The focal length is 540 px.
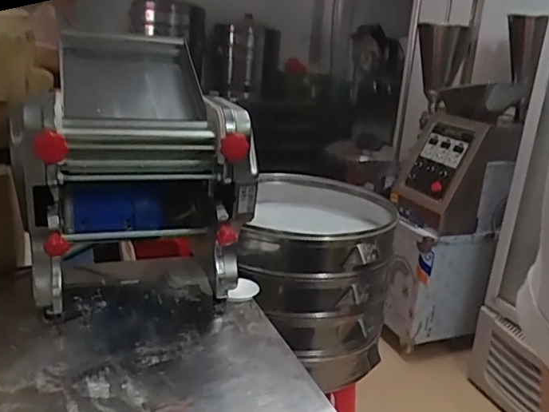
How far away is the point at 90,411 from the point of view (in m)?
0.70

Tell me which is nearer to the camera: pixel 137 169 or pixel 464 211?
pixel 137 169

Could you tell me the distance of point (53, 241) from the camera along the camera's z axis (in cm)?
81.3

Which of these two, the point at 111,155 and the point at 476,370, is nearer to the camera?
the point at 111,155

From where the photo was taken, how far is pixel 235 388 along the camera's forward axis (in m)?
0.76

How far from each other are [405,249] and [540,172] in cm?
54.7

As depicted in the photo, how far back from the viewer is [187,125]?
2.811ft

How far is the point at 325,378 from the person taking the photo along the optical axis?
1.27 metres

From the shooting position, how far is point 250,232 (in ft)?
3.80

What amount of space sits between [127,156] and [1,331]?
39.8 cm

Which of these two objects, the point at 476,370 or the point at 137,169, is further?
the point at 476,370

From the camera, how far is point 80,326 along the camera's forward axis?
87.6cm

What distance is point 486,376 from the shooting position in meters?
2.04

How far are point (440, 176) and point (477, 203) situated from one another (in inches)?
6.67

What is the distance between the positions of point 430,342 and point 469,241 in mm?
468

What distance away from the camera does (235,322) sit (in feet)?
3.10

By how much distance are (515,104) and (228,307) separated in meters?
1.69

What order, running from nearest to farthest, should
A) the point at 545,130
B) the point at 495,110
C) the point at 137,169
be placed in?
the point at 137,169 < the point at 545,130 < the point at 495,110

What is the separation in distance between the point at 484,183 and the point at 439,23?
77.1 cm

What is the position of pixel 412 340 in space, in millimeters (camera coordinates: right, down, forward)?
(566, 550, 2196)

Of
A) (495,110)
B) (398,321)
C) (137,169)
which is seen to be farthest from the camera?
(398,321)

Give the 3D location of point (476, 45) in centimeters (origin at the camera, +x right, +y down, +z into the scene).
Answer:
(86.6, -68.5, 229.0)

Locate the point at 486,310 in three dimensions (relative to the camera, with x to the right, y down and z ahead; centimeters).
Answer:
(79.0, 38.9, 199.4)
